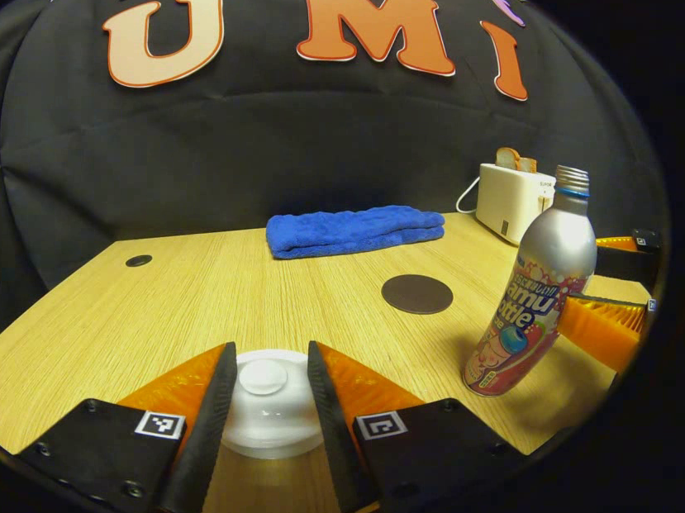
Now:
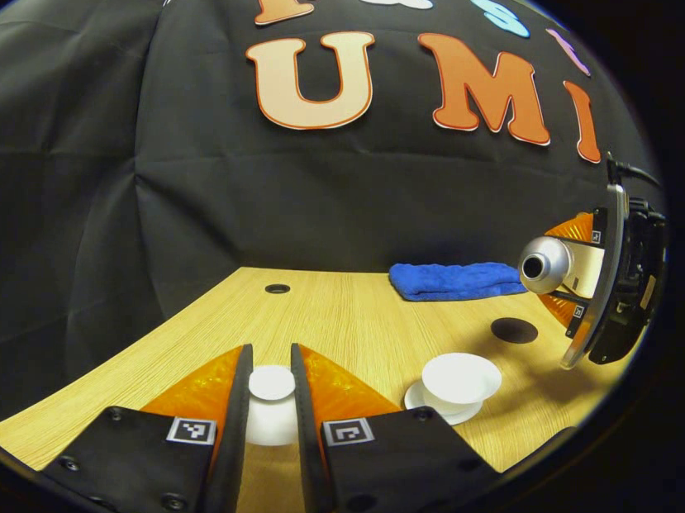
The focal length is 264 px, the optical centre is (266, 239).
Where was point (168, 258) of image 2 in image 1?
[45, 245]
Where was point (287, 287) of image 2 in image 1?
[149, 258]
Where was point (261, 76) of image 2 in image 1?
[113, 43]
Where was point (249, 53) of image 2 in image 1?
[106, 24]
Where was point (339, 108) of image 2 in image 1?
[187, 57]
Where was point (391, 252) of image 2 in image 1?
[268, 202]
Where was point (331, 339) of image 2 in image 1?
[167, 316]
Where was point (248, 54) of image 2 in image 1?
[104, 26]
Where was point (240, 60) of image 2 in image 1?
[99, 33]
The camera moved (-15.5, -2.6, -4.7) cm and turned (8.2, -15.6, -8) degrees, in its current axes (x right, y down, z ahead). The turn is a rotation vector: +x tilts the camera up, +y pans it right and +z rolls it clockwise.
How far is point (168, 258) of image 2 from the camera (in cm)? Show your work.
In image 1: (45, 245)
Lens distortion: too large to triangulate
Depth ≈ 71.4 cm
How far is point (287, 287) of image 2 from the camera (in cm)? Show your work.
In image 1: (149, 258)
Lens distortion: too large to triangulate
Depth ≈ 60.2 cm
